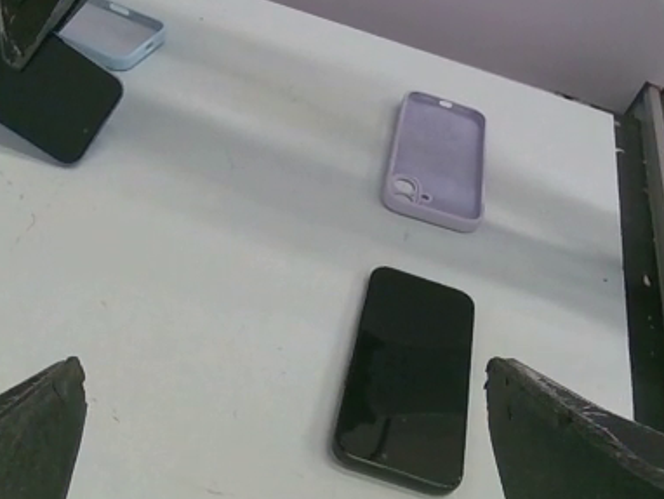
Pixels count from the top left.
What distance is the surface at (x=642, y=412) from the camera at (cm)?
42.8 centimeters
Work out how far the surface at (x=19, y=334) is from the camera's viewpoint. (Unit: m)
0.360 meters
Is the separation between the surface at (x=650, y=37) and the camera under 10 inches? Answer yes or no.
no
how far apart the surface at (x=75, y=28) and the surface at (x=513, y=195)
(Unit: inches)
15.4 inches
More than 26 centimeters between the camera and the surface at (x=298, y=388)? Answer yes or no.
yes
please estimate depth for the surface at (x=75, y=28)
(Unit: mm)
574 millimeters
